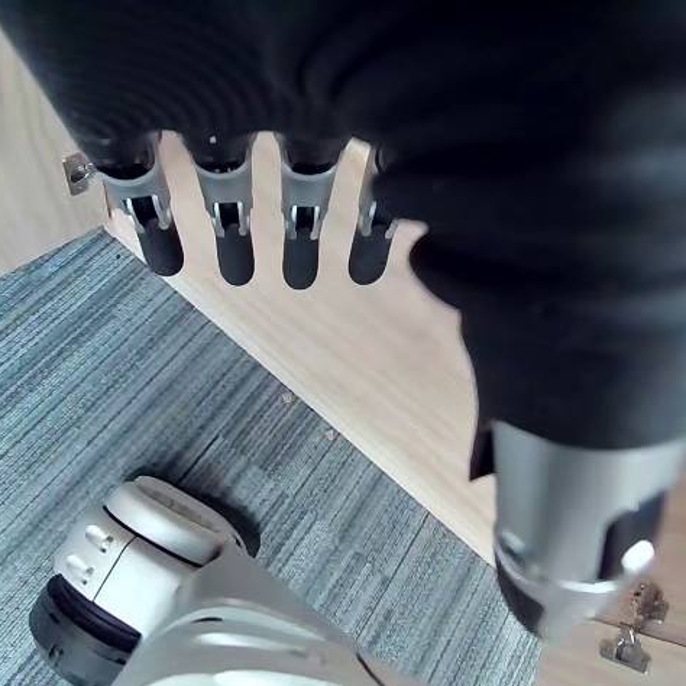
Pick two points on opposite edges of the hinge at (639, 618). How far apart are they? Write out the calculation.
Actual size ≈ 10.1 cm
Opposite edges: (621, 665), (654, 584)
Size in pixels = √((654 - 621)² + (665 - 584)²) = 87 px
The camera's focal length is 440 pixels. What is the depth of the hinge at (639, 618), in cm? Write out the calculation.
Distance from the camera = focal length × actual size / size in pixels = 440 × 10.1 / 87 = 51.1 cm
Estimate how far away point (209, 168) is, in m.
0.136
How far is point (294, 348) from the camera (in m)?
0.588
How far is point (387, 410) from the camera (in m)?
0.602
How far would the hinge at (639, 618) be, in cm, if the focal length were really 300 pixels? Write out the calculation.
Distance from the camera = focal length × actual size / size in pixels = 300 × 10.1 / 87 = 34.8 cm
